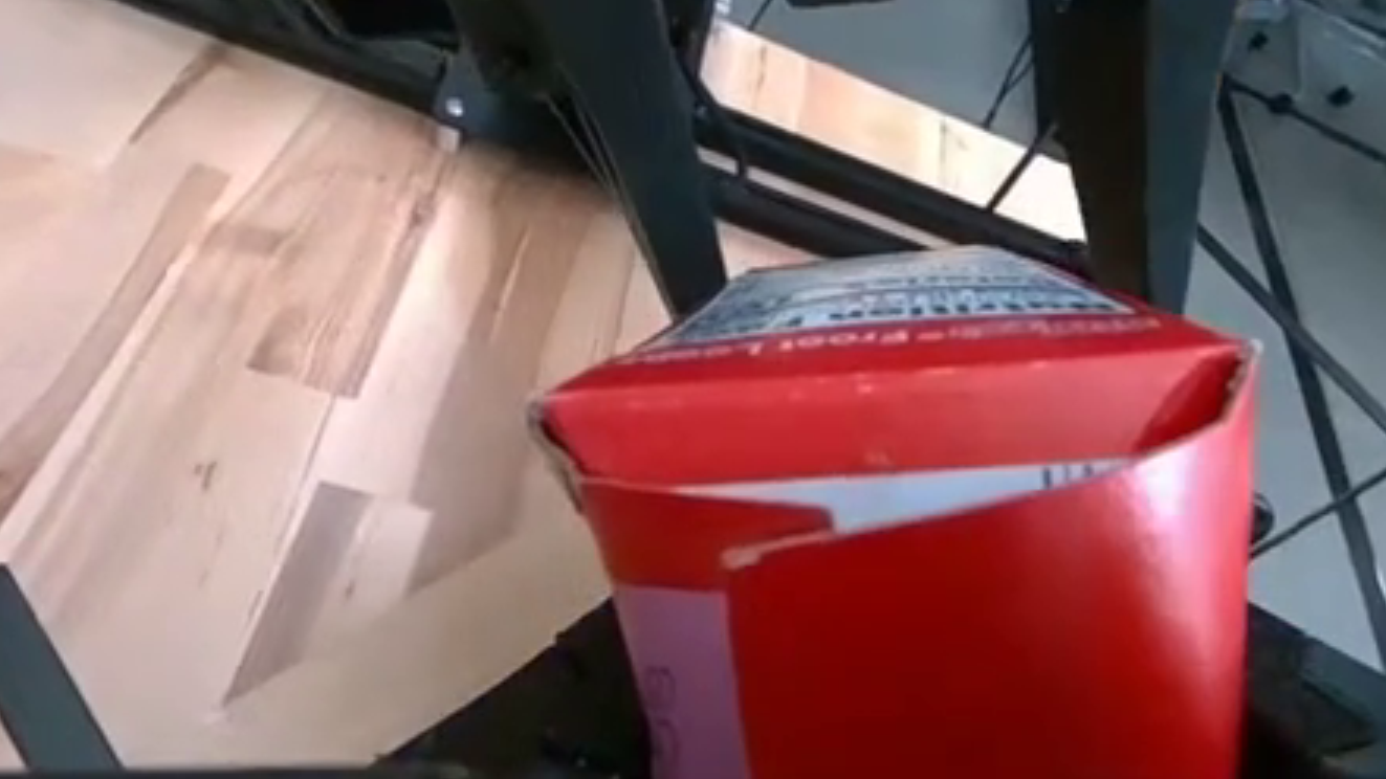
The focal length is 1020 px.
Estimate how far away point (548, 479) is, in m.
0.436
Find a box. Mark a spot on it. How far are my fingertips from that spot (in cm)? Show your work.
Where the fingertips would meet: pixel (917, 553), depth ≈ 10.9 cm
Box: pixel (909, 466), depth ≈ 6.0 cm
Ahead = object depth - fingertip depth = 6.0 - 10.9 = -4.9 cm
Right of the fingertips ≈ -0.5 cm
Down from the fingertips ≈ -1.3 cm
Distance = √(ahead² + right² + down²) = √((-4.9)² + (-0.5)² + (-1.3)²) = 5.1 cm
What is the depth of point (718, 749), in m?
0.061
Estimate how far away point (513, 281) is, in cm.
48.8
